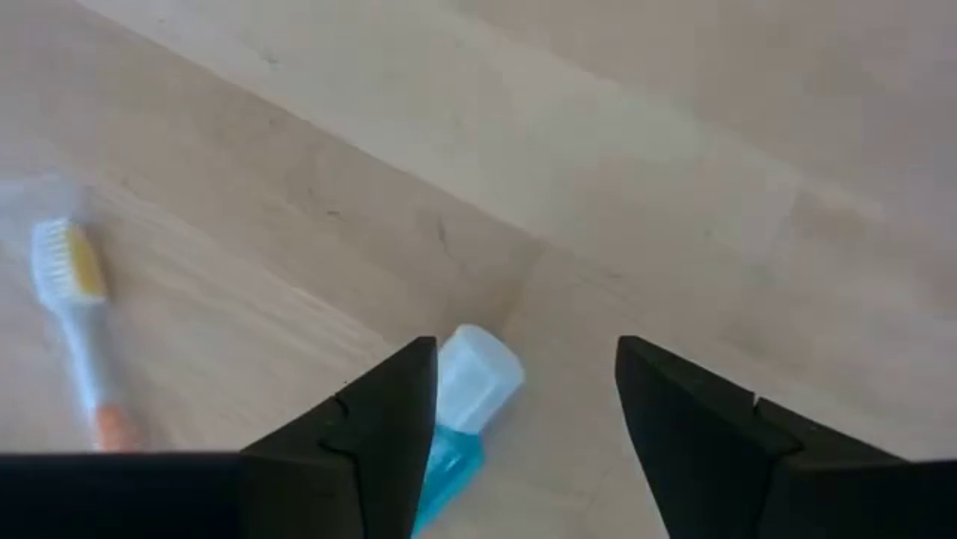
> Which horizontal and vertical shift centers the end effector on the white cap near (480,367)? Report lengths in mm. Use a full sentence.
The gripper is lined up with the white cap near (480,367) once it moves 11 millimeters to the left and 16 millimeters down.
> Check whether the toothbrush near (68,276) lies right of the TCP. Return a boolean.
False
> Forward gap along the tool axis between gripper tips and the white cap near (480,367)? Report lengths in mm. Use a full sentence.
The forward offset of the white cap near (480,367) from the gripper's fingertips along the tool axis is 21 millimeters.
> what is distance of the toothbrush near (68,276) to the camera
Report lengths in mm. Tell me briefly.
The toothbrush near (68,276) is at a depth of 167 millimeters.
